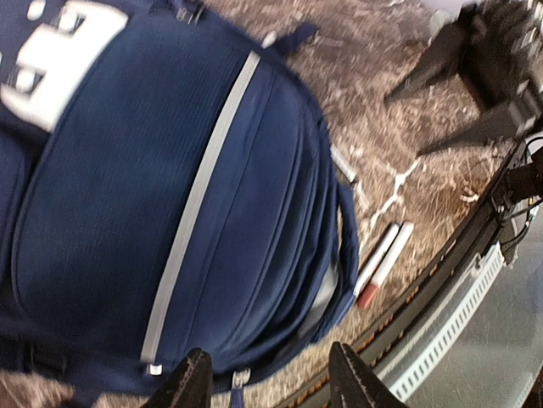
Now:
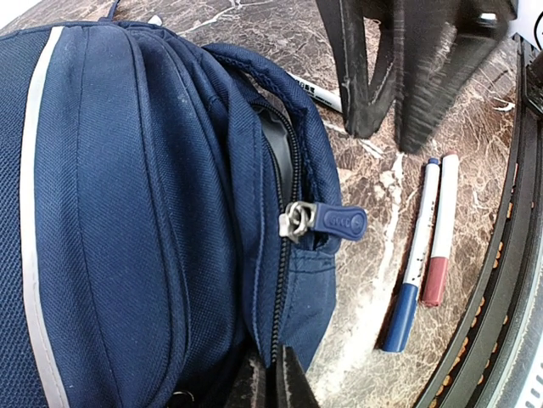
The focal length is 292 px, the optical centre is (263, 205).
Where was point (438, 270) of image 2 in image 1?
[371, 290]
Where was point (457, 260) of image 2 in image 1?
[385, 289]
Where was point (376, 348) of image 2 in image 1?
hidden
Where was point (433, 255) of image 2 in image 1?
[372, 281]
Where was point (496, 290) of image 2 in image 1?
[401, 315]
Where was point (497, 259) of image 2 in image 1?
[410, 297]
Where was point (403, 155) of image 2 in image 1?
[381, 212]
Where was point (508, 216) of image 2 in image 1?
[430, 273]
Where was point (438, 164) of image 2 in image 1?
[399, 226]
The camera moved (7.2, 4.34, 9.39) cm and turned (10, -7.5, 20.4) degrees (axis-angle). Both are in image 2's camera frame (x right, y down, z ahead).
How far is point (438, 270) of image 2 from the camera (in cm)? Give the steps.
Match in image 1: (371, 290)
Lens distortion: too large to triangulate
Depth by eye: about 15.5 cm
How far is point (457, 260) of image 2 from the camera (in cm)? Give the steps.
Match in image 1: (385, 289)
Lens distortion: too large to triangulate
Depth by eye: about 16.8 cm
